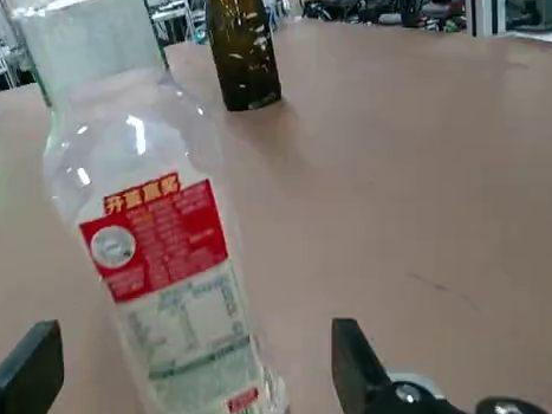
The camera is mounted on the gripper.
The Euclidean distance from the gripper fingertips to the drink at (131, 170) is 6.3 cm.
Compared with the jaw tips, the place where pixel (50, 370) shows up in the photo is lower.
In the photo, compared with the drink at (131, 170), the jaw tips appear lower.
